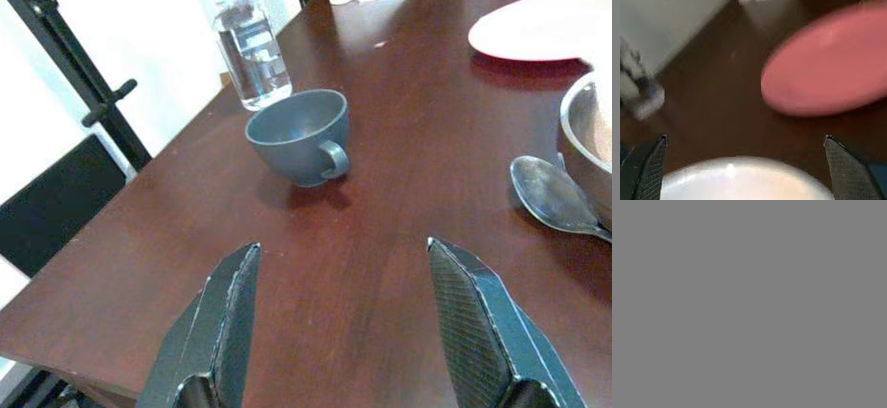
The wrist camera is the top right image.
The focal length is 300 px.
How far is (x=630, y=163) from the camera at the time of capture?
0.081 metres

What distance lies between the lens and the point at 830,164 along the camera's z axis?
0.362 ft

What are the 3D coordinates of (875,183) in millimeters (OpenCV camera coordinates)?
(31, 21, 81)

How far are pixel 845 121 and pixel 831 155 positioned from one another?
197mm

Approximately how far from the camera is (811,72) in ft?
1.296

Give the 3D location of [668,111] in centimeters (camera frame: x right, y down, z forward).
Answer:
(-15.5, 2.1, 53.5)

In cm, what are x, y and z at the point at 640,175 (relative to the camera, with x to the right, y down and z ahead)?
(-3.0, 2.0, 7.7)

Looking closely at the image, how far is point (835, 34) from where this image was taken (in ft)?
1.422

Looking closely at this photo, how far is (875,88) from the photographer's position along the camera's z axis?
30.3 cm

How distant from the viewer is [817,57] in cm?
41.6

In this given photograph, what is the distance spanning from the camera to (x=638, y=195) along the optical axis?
0.073m

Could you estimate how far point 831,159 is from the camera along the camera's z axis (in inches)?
4.34

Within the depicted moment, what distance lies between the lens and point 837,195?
10.4cm

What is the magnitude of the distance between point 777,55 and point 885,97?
180 mm
